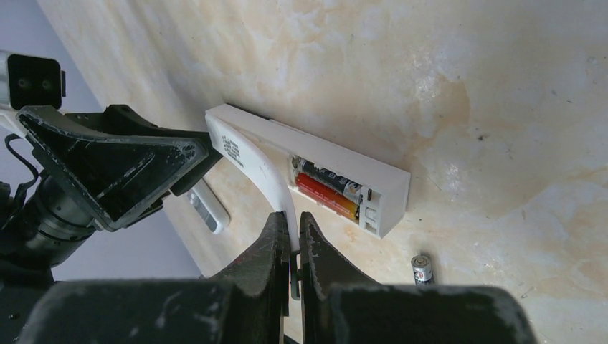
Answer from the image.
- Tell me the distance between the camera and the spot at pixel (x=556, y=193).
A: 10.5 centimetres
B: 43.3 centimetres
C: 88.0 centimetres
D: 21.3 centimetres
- A
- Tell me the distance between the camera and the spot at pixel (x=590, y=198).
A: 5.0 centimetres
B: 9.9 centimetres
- B
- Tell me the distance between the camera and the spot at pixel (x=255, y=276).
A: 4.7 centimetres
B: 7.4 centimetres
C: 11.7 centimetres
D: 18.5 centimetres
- B
